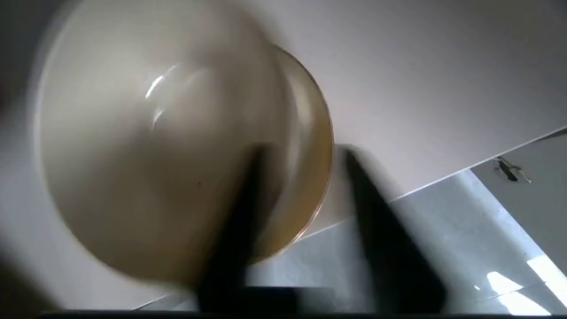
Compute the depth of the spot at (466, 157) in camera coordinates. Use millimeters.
It's 168 millimeters away.

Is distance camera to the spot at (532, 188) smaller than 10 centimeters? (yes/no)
No.

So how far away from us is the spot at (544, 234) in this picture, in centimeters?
35.5 centimeters from the camera.

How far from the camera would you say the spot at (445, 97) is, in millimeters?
173 millimeters or so.

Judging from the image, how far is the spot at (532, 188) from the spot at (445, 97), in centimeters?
~22.8 centimeters

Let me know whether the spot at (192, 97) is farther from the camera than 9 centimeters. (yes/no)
Yes.

